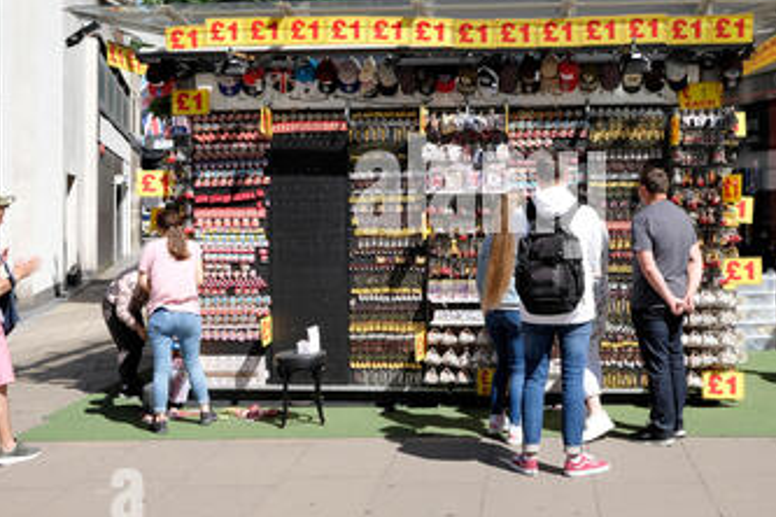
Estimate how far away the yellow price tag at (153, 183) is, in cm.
850.0
